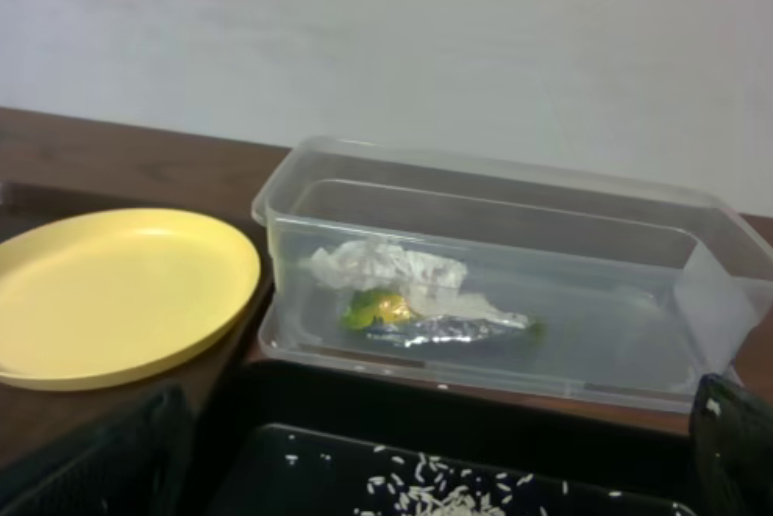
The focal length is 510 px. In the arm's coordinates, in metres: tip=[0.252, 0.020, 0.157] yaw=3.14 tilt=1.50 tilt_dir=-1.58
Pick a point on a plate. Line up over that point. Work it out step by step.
Plate: at (97, 301)
Going straight down, the gripper lands: below the picture
Error right in the picture ~ -0.214 m
Error up in the picture ~ 0.211 m
Picture right, in the arm's axes = (cos(yaw), sin(yaw)) = (cos(3.14), sin(3.14)) = (-1.000, 0.002)
Picture up, in the arm's axes = (-sin(yaw), cos(yaw)) = (-0.002, -1.000)
Move = error right * picture right + error up * picture up = -0.214 * (-1.000, 0.002) + 0.211 * (-0.002, -1.000) = (0.214, -0.211) m
New position = tip + move = (0.252, 0.020) + (0.214, -0.211) = (0.466, -0.191) m
Distance to move = sqrt(0.214**2 + (-0.211)**2) = 0.301 m
Lined up before the move (within 0.02 m)? 0.301 >= 0.02, so no
